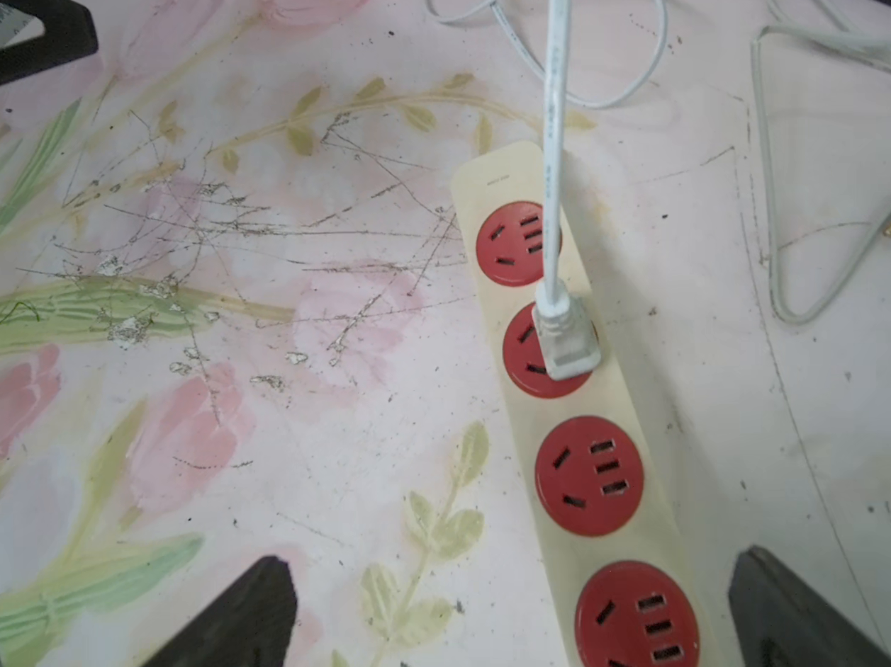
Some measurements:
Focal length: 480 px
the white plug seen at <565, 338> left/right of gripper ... right
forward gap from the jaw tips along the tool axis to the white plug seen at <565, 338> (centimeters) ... 7.6
